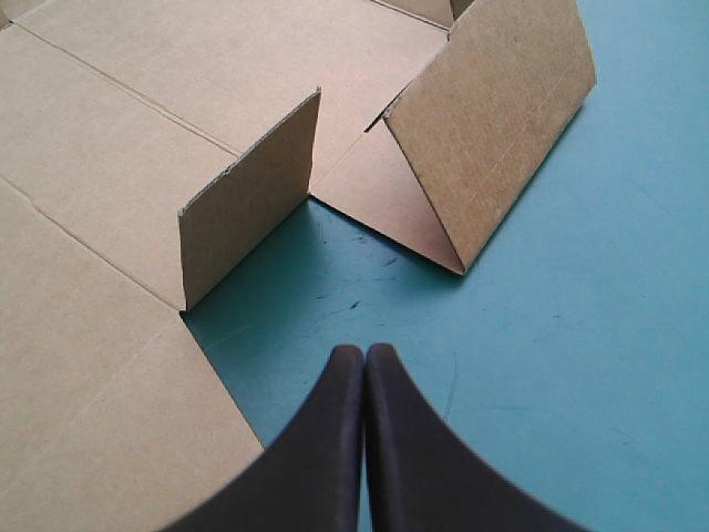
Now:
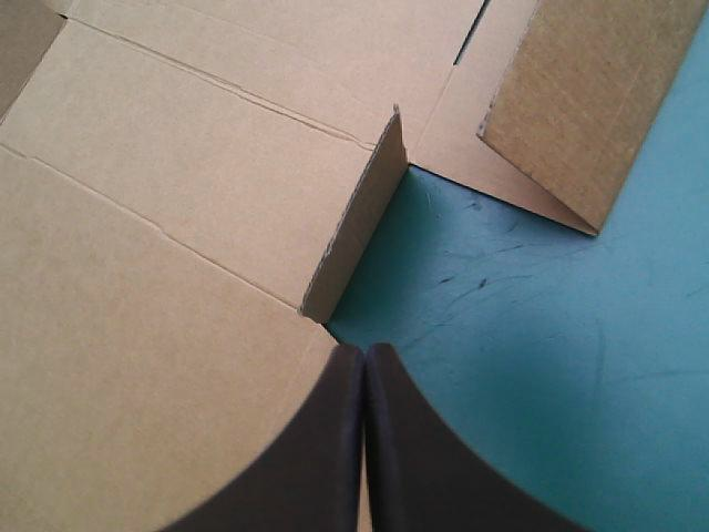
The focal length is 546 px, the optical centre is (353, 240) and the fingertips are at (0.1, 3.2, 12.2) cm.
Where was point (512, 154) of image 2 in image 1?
[408, 149]
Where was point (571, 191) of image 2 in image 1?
[448, 214]
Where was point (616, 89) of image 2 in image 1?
[493, 150]
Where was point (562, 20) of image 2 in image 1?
[461, 68]
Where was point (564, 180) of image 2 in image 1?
[444, 200]
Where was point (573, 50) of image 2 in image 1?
[465, 96]
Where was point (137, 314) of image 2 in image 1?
out of view
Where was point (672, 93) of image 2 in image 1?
[533, 185]
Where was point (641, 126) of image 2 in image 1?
[508, 195]
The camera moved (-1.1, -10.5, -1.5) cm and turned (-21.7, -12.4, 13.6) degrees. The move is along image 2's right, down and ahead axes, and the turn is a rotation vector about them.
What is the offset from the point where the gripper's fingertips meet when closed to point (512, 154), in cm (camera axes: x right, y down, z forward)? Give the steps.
In image 1: (408, 149)
Lens distortion: small
Without the rotation = (408, 149) rotated by (21.7, 12.4, -13.6) degrees = (495, -129)
Disparity in y = -129 − 154 = -283 px
Pixels from centre = -129 − 240 = -369 px
Depth = (focal length × move down − pixels from centre × move ahead) ÷ disparity = (546 × (-10.5) − (-369) × (-1.5)) ÷ (-283) = (-5733 − 553.5) ÷ (-283) = -6286.5 ÷ (-283) = 22.2 cm
Right of the camera = (x − centre x) × depth ÷ focal length = (512 − 353) × 22.2 ÷ 546 = 6.5 cm
Down from the camera = (y − centre y) × depth ÷ focal length = (154 − 240) × 22.2 ÷ 546 = -3.5 cm
Offset = (right, down, depth) − fingertips = (6.5, -3.5, 22.2) − (0.1, 3.2, 12.2) = (6.4, -6.7, 10.0) cm
Between the fingers? no
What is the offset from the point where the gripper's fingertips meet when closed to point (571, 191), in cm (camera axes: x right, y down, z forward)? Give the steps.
In image 1: (448, 214)
Lens distortion: small
Without the rotation = (448, 214) rotated by (21.7, 12.4, -13.6) degrees = (557, -59)
Disparity in y = -59 − 191 = -250 px
Pixels from centre = -59 − 240 = -299 px
Depth = (focal length × move down − pixels from centre × move ahead) ÷ disparity = (546 × (-10.5) − (-299) × (-1.5)) ÷ (-250) = (-5733 − 448.5) ÷ (-250) = -6181.5 ÷ (-250) = 24.7 cm
Right of the camera = (x − centre x) × depth ÷ focal length = (571 − 353) × 24.7 ÷ 546 = 9.9 cm
Down from the camera = (y − centre y) × depth ÷ focal length = (191 − 240) × 24.7 ÷ 546 = -2.2 cm
Offset = (right, down, depth) − fingertips = (9.9, -2.2, 24.7) − (0.1, 3.2, 12.2) = (9.8, -5.4, 12.5) cm
Between the fingers? no
